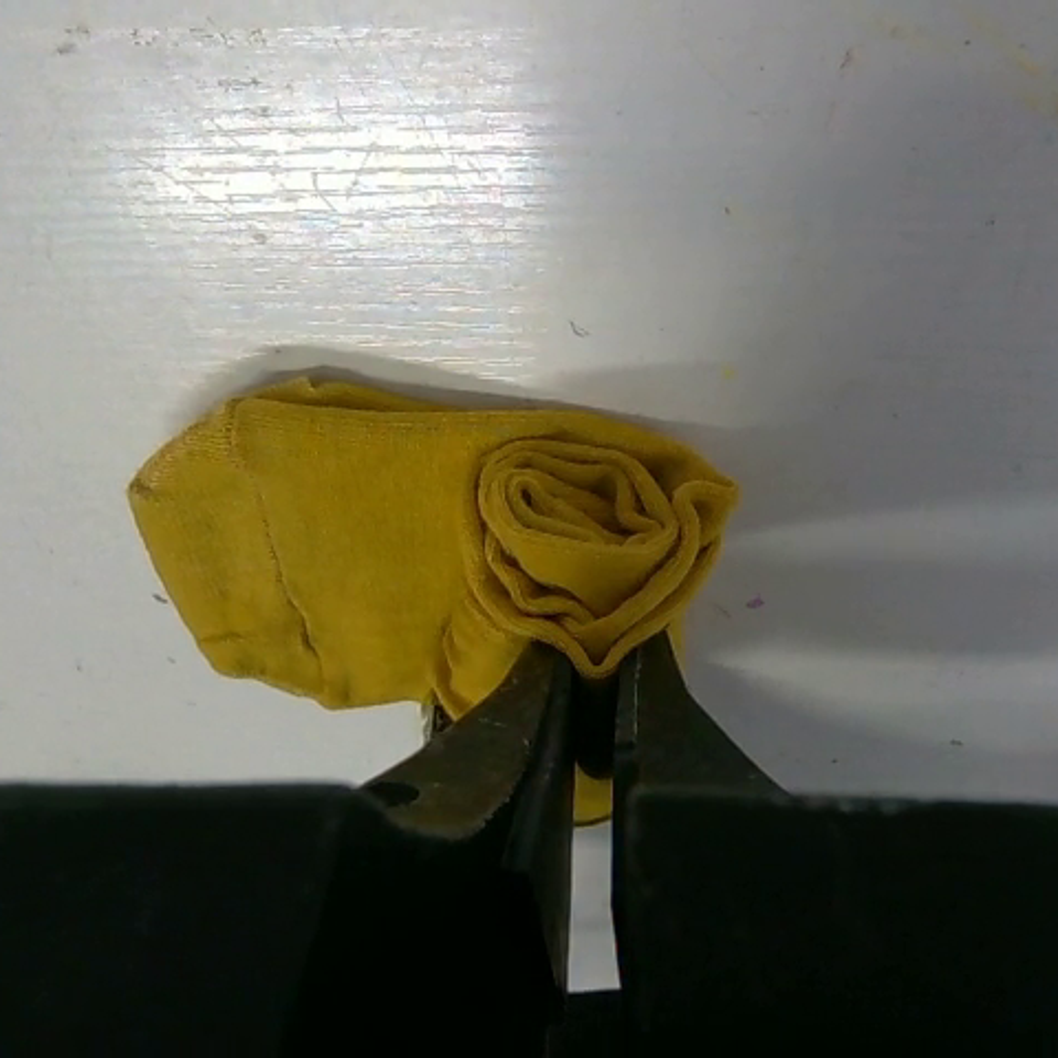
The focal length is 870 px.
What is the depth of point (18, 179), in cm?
11.6
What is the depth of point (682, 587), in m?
0.14
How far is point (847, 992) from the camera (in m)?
0.03
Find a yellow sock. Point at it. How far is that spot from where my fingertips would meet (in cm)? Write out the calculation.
Where the fingertips would meet: pixel (606, 632), depth: about 14.9 cm
Yellow sock: pixel (362, 545), depth: about 15.0 cm
Ahead = object depth - fingertip depth = 15.0 - 14.9 = 0.1 cm
Right of the fingertips: about -4.2 cm
Down from the fingertips: about -1.5 cm
Distance = sqrt(ahead^2 + right^2 + down^2) = sqrt(0.1^2 + (-4.2)^2 + (-1.5)^2) = 4.5 cm
